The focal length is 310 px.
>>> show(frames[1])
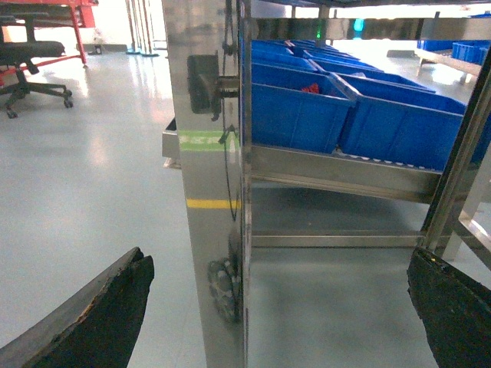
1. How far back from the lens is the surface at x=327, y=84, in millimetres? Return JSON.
{"answer_mm": 1059}
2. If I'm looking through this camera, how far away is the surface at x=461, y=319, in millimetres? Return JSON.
{"answer_mm": 77}
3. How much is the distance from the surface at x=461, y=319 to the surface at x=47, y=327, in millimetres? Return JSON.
{"answer_mm": 97}
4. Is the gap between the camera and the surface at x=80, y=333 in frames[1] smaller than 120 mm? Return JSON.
{"answer": true}
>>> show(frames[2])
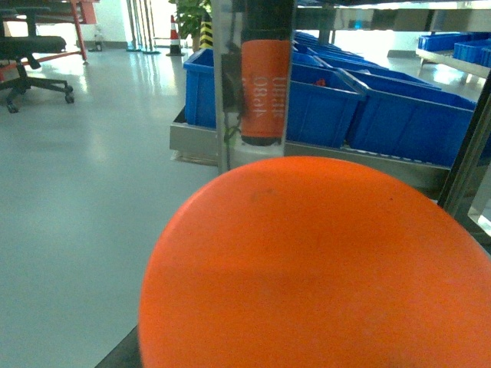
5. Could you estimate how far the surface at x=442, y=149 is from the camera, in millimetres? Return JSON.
{"answer_mm": 915}
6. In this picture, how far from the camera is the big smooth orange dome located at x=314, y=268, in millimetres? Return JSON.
{"answer_mm": 69}
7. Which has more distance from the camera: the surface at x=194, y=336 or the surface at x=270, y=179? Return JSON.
{"answer": "surface at x=270, y=179"}
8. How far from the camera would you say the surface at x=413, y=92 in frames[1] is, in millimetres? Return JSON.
{"answer_mm": 1124}
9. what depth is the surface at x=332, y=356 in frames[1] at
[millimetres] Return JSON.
{"answer_mm": 691}
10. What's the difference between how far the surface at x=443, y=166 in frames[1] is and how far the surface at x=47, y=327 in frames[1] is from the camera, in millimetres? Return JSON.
{"answer_mm": 877}
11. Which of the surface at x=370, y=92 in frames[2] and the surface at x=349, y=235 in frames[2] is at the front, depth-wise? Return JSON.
{"answer": "surface at x=349, y=235 in frames[2]"}
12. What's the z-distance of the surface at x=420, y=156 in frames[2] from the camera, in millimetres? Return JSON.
{"answer_mm": 926}
